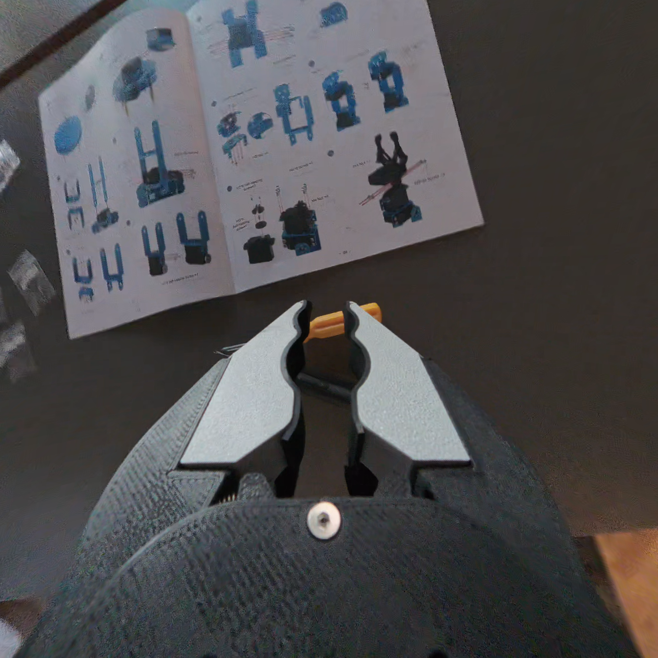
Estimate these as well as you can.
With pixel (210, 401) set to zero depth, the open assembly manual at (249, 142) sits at 0.170 m.
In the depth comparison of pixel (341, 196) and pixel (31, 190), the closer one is pixel (341, 196).
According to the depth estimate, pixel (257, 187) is 0.246 m from the camera.
